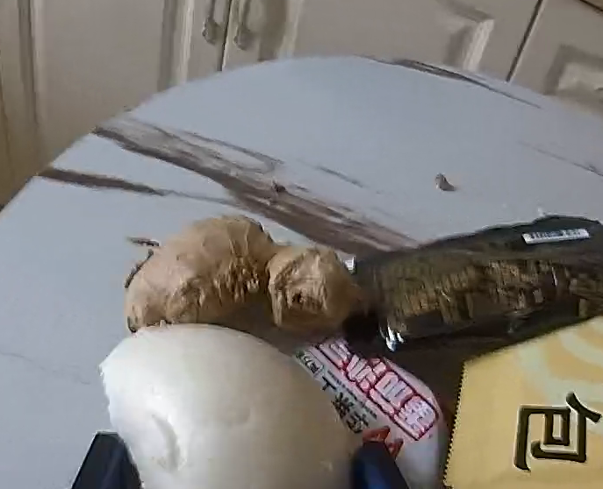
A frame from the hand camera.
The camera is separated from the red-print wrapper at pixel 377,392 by 13.9 cm.
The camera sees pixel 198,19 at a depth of 74.5 cm.
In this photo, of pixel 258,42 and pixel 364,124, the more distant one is pixel 258,42.
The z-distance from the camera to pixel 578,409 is 11.6 cm.
